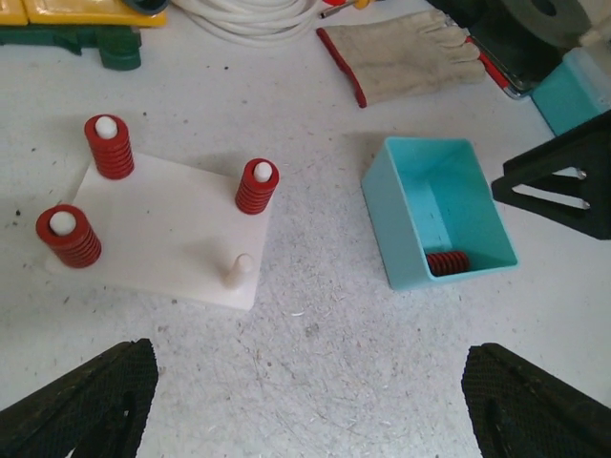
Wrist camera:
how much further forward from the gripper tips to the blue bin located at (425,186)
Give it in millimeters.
354 mm
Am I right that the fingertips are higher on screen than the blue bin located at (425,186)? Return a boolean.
false
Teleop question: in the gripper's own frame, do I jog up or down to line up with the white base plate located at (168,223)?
down
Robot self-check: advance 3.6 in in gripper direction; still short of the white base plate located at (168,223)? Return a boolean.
true
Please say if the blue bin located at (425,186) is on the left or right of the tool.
right
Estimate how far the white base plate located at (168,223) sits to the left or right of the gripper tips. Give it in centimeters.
left: 12.5 cm
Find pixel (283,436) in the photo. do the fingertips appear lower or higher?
higher
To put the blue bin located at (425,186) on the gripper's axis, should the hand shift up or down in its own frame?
down
